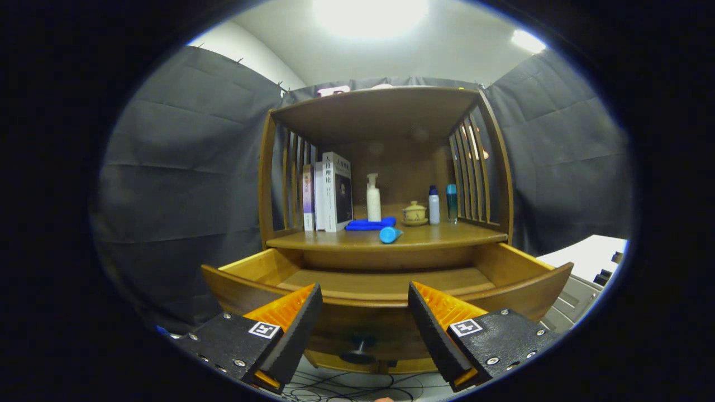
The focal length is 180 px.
Prompt: Could you tell me how far apart the folded blue cloth at column 368, row 224 and the small lidded pot at column 414, row 213 really are?
Response: 149mm.

Prompt: Using depth, how far is the blue cylinder at column 390, row 234 from the teal bottle at column 451, row 203?
Response: 343mm.

Prompt: The white pump bottle at column 373, row 198 from point column 261, row 198, distance?
Response: 350mm.

Prompt: Need depth of the blue cylinder at column 390, row 234 from the camera.
Response: 350mm.

Prompt: What distance separates the small lidded pot at column 414, row 213 from the camera?
Response: 558mm.

